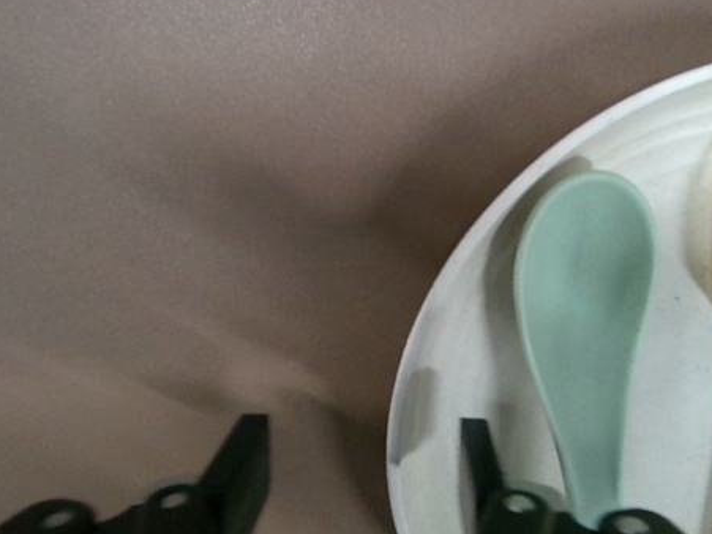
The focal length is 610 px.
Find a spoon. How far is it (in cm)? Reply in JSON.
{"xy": [583, 256], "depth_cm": 15.9}
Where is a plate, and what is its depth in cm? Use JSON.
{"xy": [660, 138], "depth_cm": 16.2}
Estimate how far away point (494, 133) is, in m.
0.161
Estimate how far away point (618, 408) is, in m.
0.167
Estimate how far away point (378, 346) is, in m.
0.175
